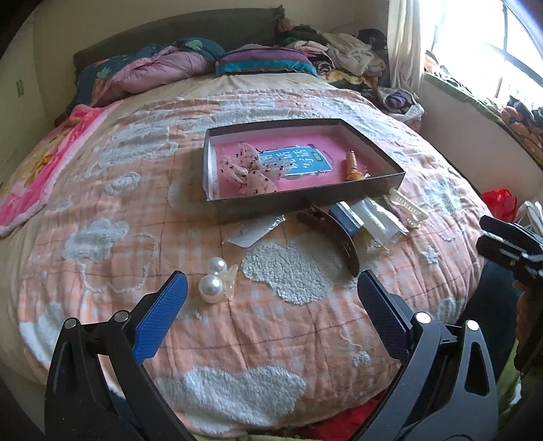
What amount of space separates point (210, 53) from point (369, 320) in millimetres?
1466

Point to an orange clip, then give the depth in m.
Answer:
(353,166), 0.319 m

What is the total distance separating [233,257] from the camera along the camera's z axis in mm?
229

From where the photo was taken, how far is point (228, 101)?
1.953 ft

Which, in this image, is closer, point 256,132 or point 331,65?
point 256,132

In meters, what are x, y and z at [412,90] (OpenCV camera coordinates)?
(1.227, -1.093, 1.258)

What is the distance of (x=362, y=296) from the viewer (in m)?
0.101

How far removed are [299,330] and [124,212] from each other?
297 mm

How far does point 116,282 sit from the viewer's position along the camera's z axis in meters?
0.195

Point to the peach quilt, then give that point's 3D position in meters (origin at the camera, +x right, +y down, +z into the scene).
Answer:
(292,322), at (0.021, 0.105, 0.186)

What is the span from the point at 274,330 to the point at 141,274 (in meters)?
0.162

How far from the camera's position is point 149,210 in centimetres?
27.2

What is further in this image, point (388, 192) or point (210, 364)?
point (388, 192)

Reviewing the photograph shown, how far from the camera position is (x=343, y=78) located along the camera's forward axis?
4.615 feet

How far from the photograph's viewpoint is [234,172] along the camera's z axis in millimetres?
277

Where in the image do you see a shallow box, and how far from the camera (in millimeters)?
[305, 200], 265 millimeters

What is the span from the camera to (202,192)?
0.301m

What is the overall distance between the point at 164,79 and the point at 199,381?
139.6 centimetres

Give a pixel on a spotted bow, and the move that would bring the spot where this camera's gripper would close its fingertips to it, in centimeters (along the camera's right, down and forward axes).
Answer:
(251, 170), offset (-2.8, -10.2, 17.1)

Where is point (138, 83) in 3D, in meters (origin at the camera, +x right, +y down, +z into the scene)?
(-0.786, -0.790, 0.867)

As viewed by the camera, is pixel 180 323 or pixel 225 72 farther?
pixel 225 72

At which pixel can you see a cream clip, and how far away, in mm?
(407,205), 266 mm

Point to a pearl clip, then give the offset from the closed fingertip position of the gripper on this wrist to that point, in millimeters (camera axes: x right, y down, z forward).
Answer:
(216, 283), offset (-51, 29, 55)
